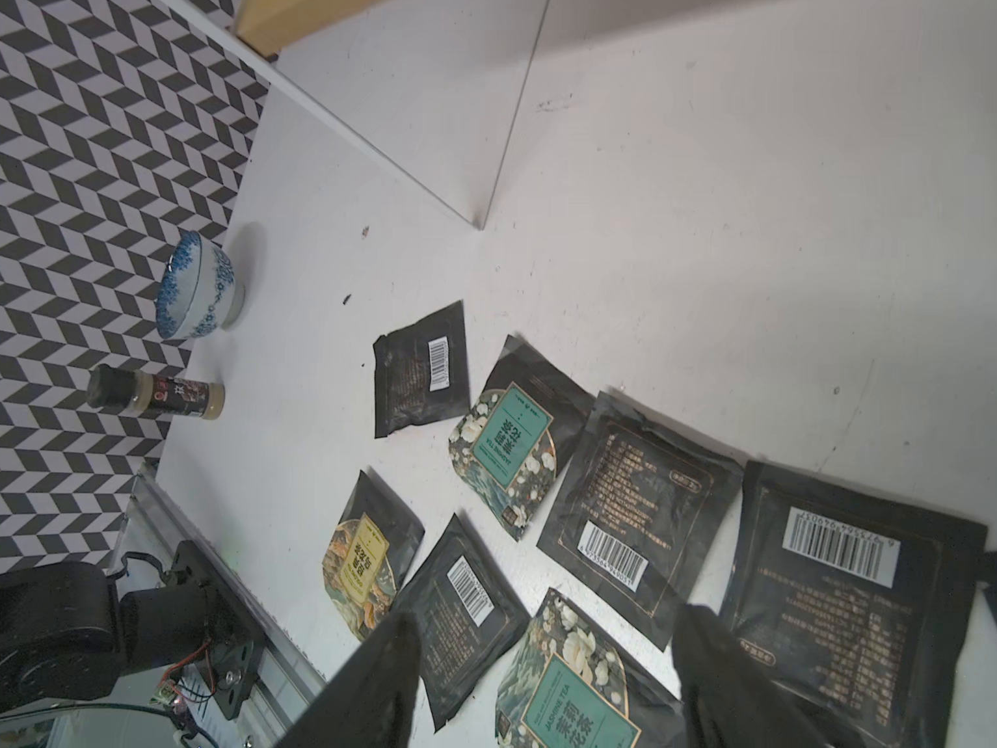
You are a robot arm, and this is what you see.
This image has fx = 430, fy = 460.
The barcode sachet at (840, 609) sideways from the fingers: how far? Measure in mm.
Right by 117mm.
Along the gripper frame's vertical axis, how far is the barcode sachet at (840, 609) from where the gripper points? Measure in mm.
Down by 55mm.
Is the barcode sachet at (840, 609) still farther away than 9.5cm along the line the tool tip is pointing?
No.
